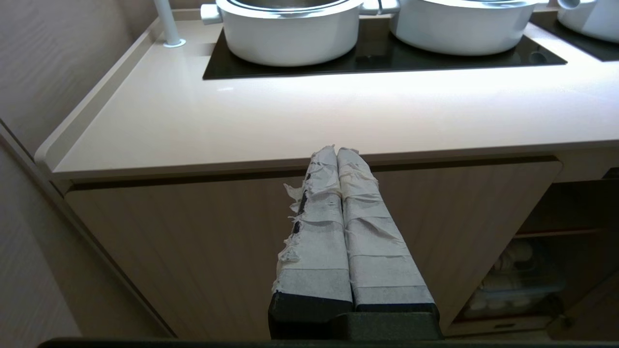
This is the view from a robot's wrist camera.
> Checking: how far is the counter seen at column 290, row 121 from my camera right now? A rough figure will do.
22 in.
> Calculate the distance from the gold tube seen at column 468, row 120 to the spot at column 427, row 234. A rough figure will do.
I'd need a view that shows the gold tube, and this one doesn't.
